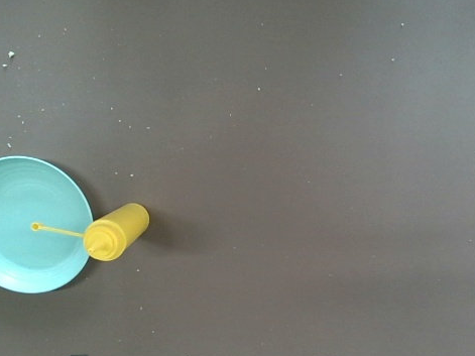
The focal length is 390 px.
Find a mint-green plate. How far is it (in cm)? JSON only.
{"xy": [15, 192], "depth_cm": 55.9}
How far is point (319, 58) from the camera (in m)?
0.526
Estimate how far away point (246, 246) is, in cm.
57.7
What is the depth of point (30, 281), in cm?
57.3
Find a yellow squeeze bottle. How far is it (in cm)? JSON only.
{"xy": [109, 235], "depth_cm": 42.6}
